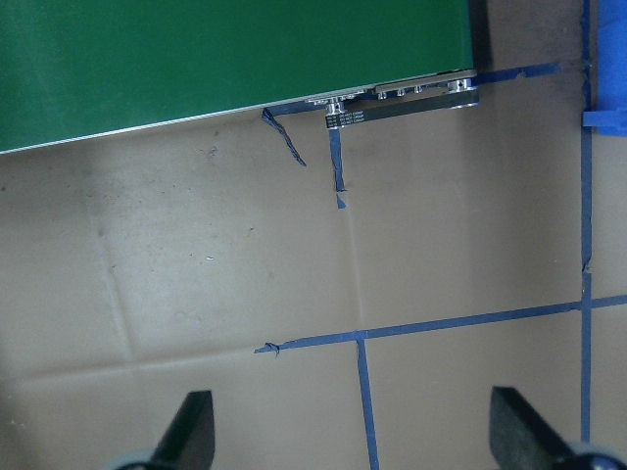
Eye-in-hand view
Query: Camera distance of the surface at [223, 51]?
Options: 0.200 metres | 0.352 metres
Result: 0.352 metres
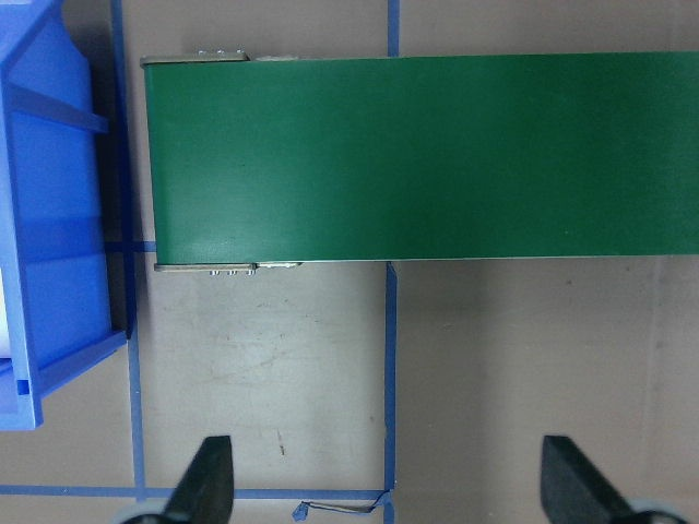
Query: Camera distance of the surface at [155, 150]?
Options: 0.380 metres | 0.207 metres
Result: 0.380 metres
